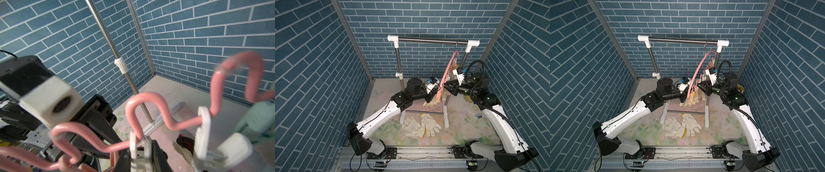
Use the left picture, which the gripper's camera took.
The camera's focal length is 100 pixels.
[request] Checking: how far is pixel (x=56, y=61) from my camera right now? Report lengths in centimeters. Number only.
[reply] 56.2
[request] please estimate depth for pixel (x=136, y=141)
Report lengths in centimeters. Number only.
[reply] 8.6
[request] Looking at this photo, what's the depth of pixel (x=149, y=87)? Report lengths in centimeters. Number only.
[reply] 82.7
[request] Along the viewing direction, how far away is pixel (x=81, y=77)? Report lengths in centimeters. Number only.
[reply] 65.7
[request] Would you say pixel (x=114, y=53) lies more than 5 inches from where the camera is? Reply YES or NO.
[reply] YES
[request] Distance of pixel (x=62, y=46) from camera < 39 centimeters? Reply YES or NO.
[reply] NO
